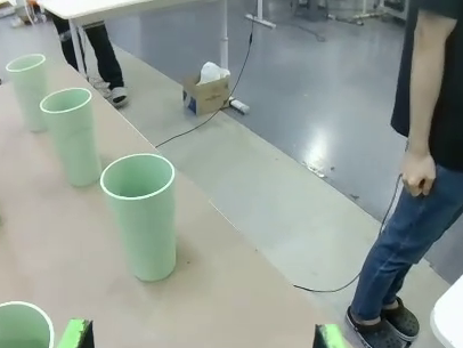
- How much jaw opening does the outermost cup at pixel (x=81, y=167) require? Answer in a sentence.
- To grasp the outermost cup at pixel (x=81, y=167), the gripper must open about 73 millimeters.
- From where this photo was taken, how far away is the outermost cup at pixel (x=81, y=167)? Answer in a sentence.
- The scene depth at the outermost cup at pixel (x=81, y=167) is 711 millimeters.
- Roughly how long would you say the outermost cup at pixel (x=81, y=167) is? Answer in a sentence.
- The span of the outermost cup at pixel (x=81, y=167) along its longest direction is 177 millimeters.
